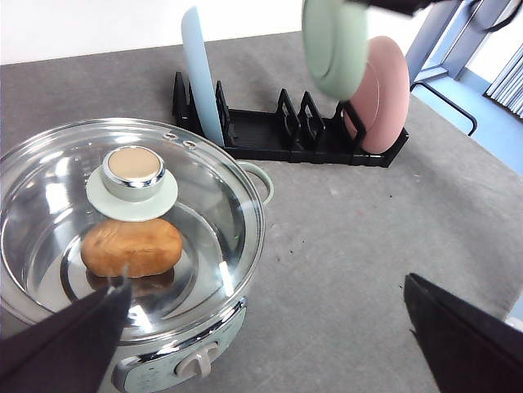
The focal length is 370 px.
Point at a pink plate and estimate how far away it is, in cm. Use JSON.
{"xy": [384, 93], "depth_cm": 58.0}
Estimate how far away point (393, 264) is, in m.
0.559
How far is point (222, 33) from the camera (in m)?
0.896
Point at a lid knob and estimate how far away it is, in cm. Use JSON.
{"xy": [132, 173], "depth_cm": 28.9}
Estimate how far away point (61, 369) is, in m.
0.077
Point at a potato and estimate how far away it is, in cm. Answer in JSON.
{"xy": [131, 246], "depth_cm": 35.6}
